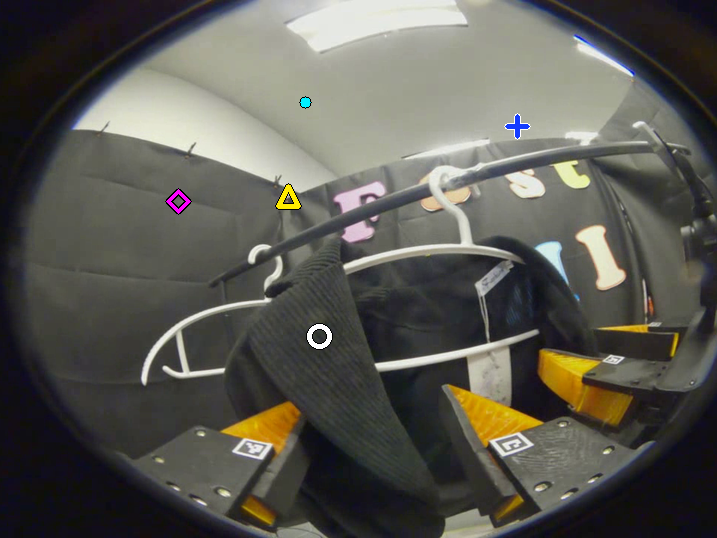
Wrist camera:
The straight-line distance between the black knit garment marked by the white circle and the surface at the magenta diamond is 43.4 in.
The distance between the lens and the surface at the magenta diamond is 31.1 in.
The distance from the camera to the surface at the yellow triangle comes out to 56.8 in.
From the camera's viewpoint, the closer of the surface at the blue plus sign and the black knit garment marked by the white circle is the black knit garment marked by the white circle.
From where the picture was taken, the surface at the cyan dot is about 68.9 in away.
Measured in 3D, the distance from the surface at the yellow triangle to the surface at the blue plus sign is 101.3 in.
